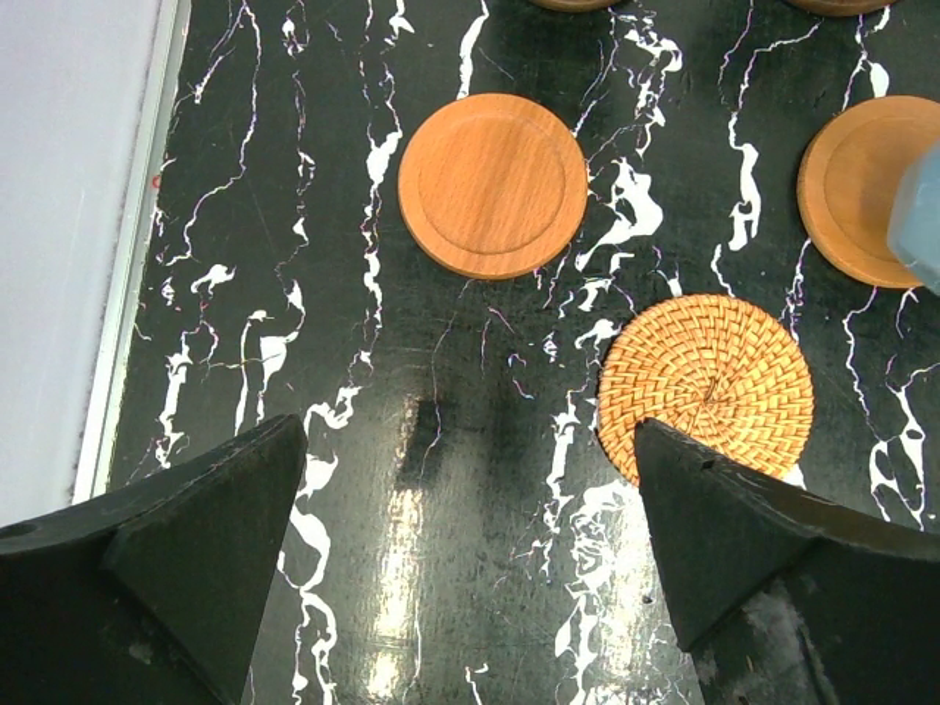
**Question:** Is your hand currently to the right of the wooden coaster at (494, 172)?
**Answer:** No

**Question:** Please say whether the wooden coaster at (494, 172) appears left or right of the woven coaster at (707, 366) in the photo.
**Answer:** Left

**Question:** From what you can see on screen, is the wooden coaster at (494, 172) up or down from the woven coaster at (707, 366)?
**Answer:** Up

